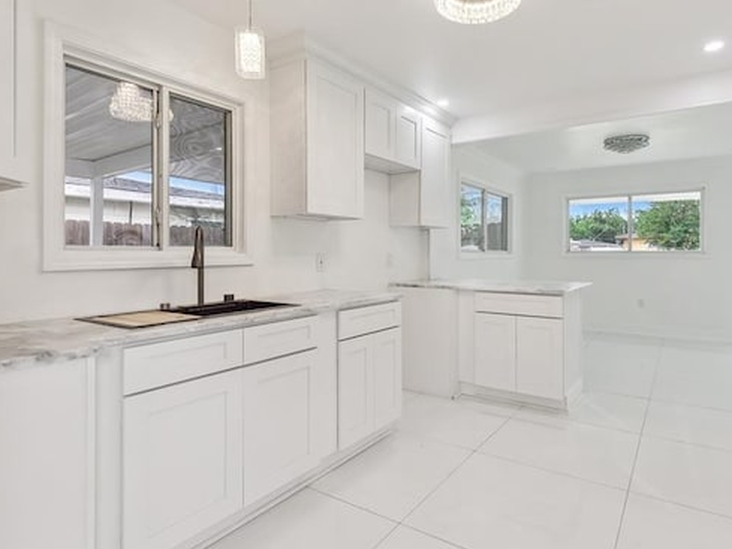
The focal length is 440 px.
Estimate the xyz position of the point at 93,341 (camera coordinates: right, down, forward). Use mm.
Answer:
(-875, 215, 1500)

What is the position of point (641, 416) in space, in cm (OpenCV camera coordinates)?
(200, 103, 304)

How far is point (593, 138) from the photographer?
14.8 feet

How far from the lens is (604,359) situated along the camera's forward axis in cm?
469

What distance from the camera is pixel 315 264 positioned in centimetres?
315

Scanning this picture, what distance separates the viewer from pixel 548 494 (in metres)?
2.11

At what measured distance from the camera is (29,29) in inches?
63.0

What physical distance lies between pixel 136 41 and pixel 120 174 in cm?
65

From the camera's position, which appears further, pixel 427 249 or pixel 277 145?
pixel 427 249

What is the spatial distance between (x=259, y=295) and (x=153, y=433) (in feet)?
4.00

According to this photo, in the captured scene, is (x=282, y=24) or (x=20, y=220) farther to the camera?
(x=282, y=24)

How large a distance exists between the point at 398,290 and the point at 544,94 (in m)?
2.04

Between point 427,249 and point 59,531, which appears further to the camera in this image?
point 427,249

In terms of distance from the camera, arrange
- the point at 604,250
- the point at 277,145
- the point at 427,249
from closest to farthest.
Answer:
the point at 277,145, the point at 427,249, the point at 604,250

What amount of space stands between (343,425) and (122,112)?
1971 mm

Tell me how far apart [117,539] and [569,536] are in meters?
1.71

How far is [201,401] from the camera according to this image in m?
1.77

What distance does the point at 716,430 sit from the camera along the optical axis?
2.76 m

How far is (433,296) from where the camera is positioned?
144 inches

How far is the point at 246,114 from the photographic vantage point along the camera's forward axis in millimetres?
2682

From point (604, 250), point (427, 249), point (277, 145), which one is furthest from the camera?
point (604, 250)

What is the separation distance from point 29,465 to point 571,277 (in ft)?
22.2

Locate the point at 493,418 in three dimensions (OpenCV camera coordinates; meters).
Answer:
(0.93, 1.04, 3.14)
